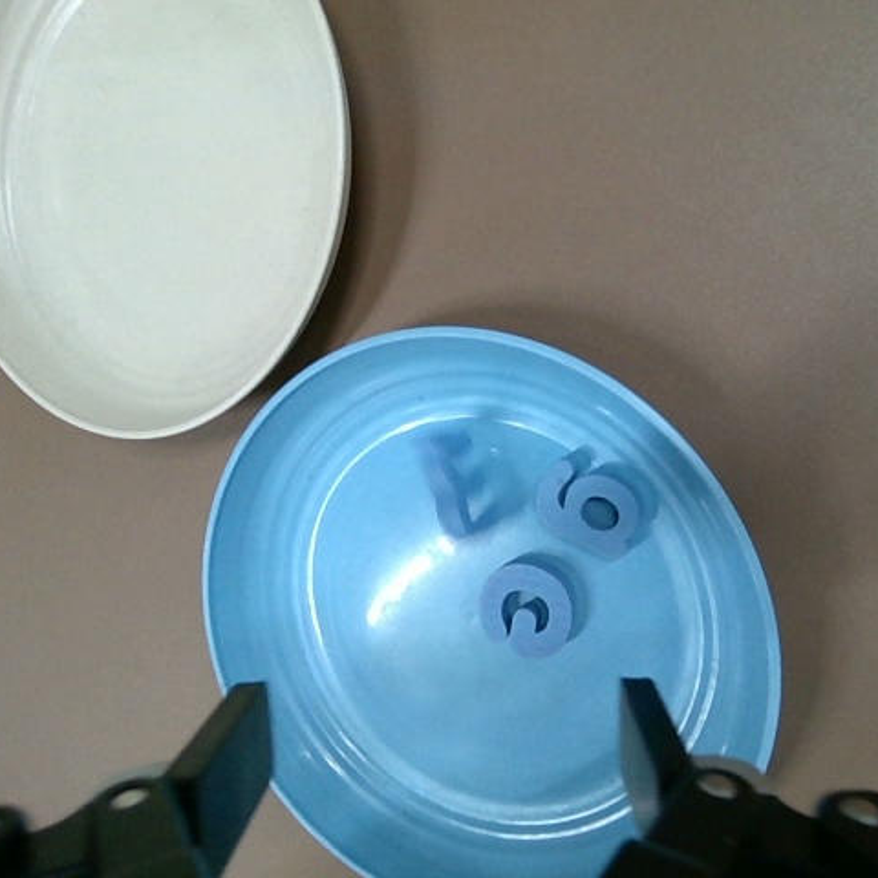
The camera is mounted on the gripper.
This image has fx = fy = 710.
In the end effector's frame, what displacement reaches the blue plate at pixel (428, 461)? Round it. Don't use digits.
Zero inches left, then two inches up, then four inches forward.
